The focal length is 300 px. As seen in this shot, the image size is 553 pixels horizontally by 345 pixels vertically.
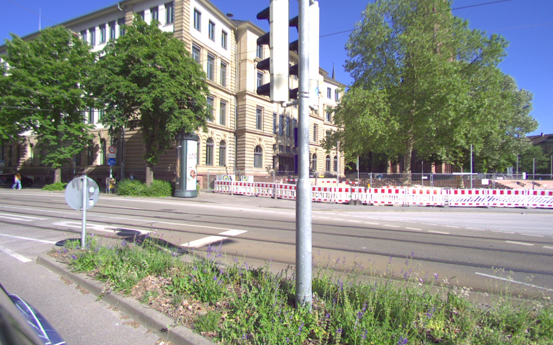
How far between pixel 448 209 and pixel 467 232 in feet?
26.6

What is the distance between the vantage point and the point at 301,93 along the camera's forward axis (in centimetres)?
310

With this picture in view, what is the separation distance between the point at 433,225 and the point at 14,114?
105 feet

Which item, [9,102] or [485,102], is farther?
[485,102]

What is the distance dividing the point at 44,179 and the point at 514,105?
5766 cm

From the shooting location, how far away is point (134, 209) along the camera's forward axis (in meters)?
13.2

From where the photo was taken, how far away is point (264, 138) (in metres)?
38.3

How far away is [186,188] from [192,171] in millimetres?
1244

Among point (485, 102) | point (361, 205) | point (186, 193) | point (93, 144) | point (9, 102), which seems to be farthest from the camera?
point (93, 144)

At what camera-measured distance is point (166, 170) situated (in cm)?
2842

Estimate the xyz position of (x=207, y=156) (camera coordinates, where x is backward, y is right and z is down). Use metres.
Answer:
(-32.22, -7.57, -1.66)

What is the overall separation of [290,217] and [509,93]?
30901 millimetres

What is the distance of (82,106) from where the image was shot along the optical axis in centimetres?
2786

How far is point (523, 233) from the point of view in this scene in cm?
835

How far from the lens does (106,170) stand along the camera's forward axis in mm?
32414

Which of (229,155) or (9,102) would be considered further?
(229,155)

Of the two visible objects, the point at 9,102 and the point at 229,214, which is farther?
the point at 9,102

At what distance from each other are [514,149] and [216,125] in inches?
1342

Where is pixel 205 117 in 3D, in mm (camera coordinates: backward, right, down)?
(-22684, -5435, -4080)

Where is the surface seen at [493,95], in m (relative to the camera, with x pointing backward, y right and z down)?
(-28.89, 20.83, -7.17)

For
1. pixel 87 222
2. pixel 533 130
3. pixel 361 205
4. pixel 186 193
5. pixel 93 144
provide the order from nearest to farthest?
1. pixel 87 222
2. pixel 361 205
3. pixel 186 193
4. pixel 93 144
5. pixel 533 130

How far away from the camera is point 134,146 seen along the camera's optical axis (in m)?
30.4

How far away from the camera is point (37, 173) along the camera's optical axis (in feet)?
124
